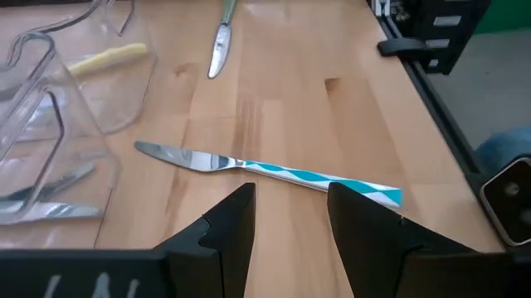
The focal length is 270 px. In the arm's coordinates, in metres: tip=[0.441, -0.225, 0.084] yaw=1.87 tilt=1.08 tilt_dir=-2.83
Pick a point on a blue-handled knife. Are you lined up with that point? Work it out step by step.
Blue-handled knife: pixel (274, 170)
Going straight down, the gripper lands at: (286, 265)
Offset right in the picture ≈ -0.007 m
Offset up in the picture ≈ 0.070 m
Picture right, in the arm's axes = (cos(yaw), sin(yaw)) = (cos(1.87), sin(1.87)) = (-0.295, 0.956)
Picture up, in the arm's axes = (-sin(yaw), cos(yaw)) = (-0.956, -0.295)
Move = offset right × picture right + offset up × picture up = -0.007 × (-0.295, 0.956) + 0.070 × (-0.956, -0.295) = (-0.065, -0.027) m
Goal = tip + move = (0.441, -0.225) + (-0.065, -0.027) = (0.376, -0.252) m
Distance to move = √((-0.065)² + (-0.027)²) = 0.070 m
Lined up (within 0.02 m)? 0.070 ≥ 0.02, so no
